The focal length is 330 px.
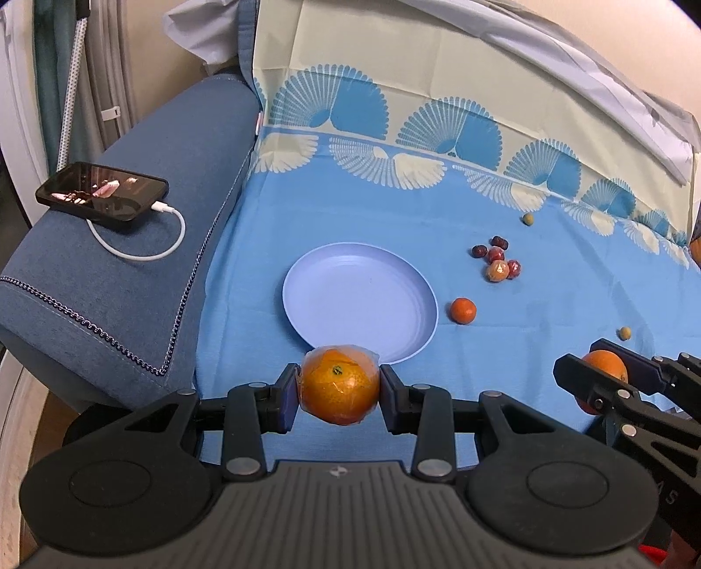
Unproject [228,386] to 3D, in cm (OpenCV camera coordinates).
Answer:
(-12.0, 9.9, 32.3)

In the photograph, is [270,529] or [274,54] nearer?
[270,529]

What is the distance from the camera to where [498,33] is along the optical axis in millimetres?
492

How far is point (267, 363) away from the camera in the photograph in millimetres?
352

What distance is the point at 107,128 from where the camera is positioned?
23.67 inches

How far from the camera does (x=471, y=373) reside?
382 millimetres

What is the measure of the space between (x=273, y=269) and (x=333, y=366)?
13.28 inches

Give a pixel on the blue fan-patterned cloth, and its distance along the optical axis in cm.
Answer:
(548, 307), 47.8 cm

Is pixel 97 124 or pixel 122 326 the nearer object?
pixel 122 326

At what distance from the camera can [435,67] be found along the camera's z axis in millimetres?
575

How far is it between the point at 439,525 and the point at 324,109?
2.425 feet

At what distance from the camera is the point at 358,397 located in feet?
0.395

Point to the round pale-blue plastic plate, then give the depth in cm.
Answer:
[333, 302], 42.1 cm

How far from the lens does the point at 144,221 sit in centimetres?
27.0

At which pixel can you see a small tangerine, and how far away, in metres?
[463, 310], 0.423 metres

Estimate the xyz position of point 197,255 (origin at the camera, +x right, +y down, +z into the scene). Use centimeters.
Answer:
(-18.0, -4.8, 38.1)

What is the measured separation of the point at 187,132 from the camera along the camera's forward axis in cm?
40.0

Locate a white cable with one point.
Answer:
(161, 207)

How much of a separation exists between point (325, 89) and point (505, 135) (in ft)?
1.472

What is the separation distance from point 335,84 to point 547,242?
1.871ft
